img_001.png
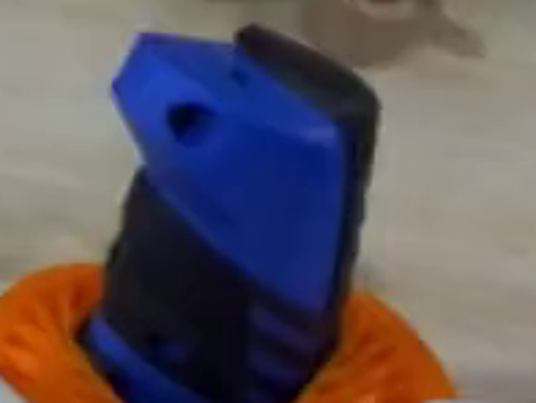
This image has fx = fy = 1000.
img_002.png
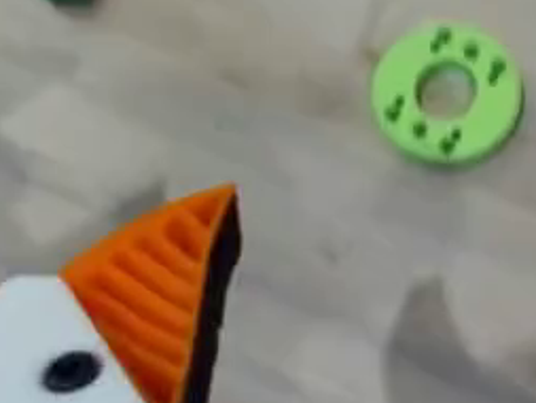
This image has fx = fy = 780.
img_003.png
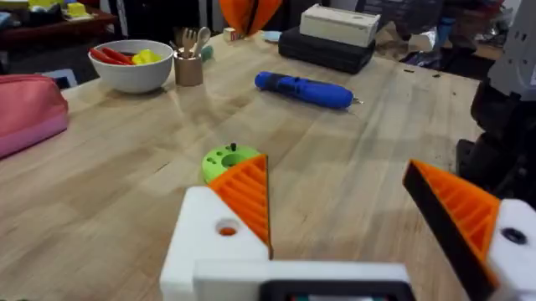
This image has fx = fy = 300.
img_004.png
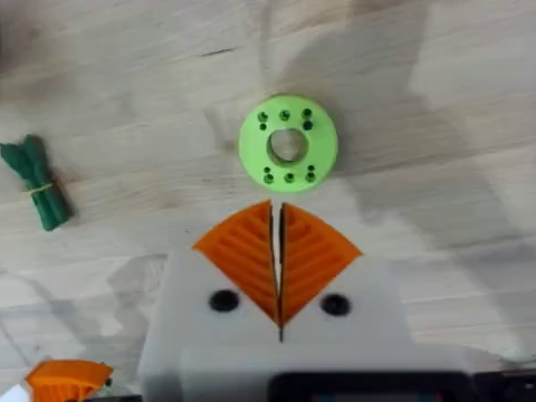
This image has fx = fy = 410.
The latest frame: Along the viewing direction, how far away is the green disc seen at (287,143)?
38.1 cm.
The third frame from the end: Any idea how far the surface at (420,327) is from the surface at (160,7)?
27.0 cm.
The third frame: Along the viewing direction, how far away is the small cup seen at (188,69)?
62.8 cm.
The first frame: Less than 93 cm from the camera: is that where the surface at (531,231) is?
Yes.
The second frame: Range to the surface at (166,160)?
50.8 cm.
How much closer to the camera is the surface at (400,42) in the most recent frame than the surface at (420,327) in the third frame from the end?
10.8 cm.
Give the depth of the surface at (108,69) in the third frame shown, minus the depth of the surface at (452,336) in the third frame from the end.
9.8 cm.
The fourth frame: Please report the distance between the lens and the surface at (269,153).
37.0 cm.
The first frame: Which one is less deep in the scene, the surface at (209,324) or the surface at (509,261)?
The surface at (209,324).
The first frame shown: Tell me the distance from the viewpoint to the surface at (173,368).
16.3 cm.
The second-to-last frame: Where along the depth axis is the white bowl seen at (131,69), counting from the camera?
53.8 cm.
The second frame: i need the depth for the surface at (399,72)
45.4 cm.
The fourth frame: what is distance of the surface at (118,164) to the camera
41.5 cm.
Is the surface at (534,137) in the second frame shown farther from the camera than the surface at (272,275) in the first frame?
Yes.
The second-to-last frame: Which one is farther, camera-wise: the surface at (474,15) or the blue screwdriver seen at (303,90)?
The surface at (474,15).
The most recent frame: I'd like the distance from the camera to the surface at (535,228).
37.8 cm.
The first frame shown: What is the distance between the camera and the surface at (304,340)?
16.1 cm.
